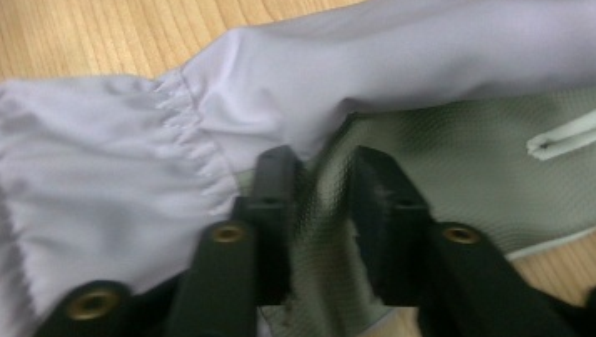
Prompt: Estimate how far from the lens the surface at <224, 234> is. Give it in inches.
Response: 2.9 inches

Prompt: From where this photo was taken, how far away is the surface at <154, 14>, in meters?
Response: 0.149 meters

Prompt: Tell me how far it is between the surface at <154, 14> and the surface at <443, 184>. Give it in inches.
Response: 5.2 inches

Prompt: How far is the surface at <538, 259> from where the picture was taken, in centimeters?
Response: 10.9 centimeters

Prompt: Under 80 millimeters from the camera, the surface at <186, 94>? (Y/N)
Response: N

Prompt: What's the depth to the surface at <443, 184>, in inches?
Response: 4.6 inches

